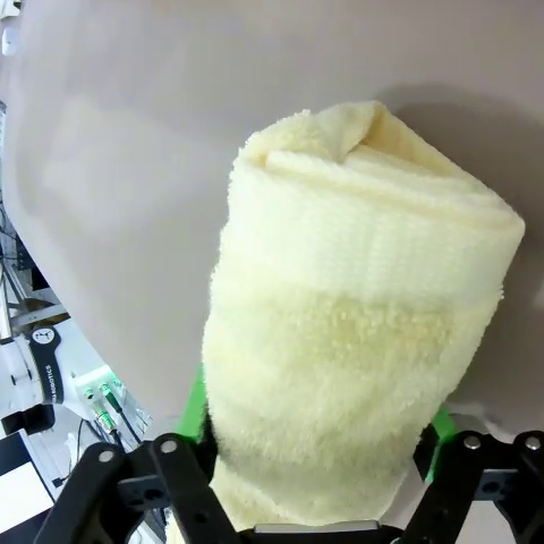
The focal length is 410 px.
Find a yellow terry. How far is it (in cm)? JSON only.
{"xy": [350, 341], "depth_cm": 9.3}
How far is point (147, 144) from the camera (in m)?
0.232
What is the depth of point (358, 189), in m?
0.090
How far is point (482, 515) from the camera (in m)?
0.142
